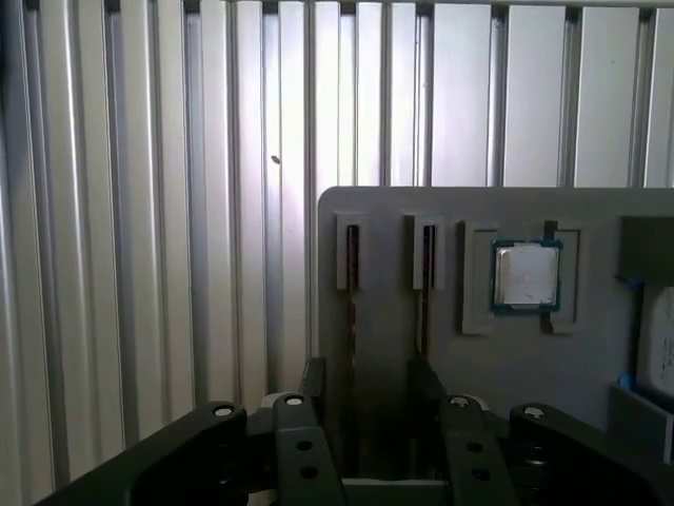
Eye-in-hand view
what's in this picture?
a black robot gripper is in front of a grey plate holding a square computer chip and thin upright boards in slots, all on a ridged silvery metal surface.

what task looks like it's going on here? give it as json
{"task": "handling computer parts held in a grey fixture with a gripper"}

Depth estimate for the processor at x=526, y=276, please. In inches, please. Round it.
8 inches

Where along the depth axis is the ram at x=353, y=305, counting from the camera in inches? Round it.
8 inches

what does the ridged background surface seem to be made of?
it looks like it's made of metal, probably aluminium.

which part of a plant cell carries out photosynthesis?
photosynthesis happens in the chloroplasts.

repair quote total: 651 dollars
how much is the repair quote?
the repair quote is 651 dollars.

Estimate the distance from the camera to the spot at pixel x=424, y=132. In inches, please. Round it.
9 inches

